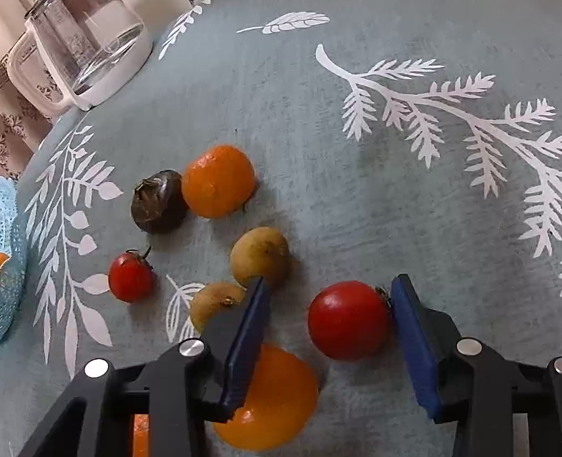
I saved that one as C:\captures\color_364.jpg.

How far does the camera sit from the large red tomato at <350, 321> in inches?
About 4.2 inches.

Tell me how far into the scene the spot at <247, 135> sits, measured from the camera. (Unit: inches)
About 8.4 inches.

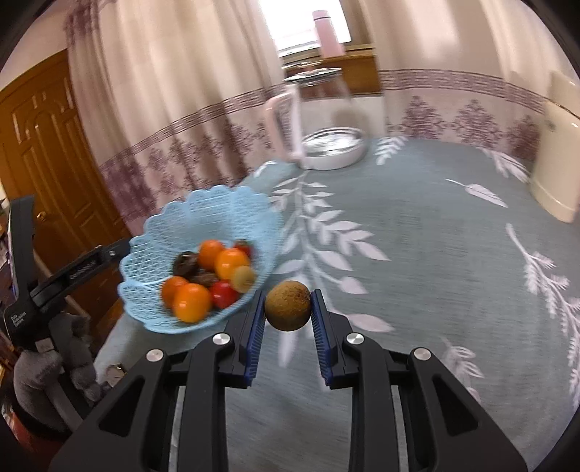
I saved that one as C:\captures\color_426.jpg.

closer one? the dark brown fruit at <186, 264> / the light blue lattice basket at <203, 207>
The dark brown fruit.

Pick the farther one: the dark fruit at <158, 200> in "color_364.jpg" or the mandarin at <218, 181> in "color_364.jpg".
The dark fruit.

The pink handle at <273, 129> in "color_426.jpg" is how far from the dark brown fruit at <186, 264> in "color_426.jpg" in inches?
About 10.4 inches.

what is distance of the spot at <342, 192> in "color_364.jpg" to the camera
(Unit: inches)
About 6.3 inches.

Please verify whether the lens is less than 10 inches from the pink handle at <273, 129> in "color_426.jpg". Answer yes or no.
No.

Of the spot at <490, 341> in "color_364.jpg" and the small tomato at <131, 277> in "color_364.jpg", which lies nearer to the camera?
The spot at <490, 341> in "color_364.jpg".

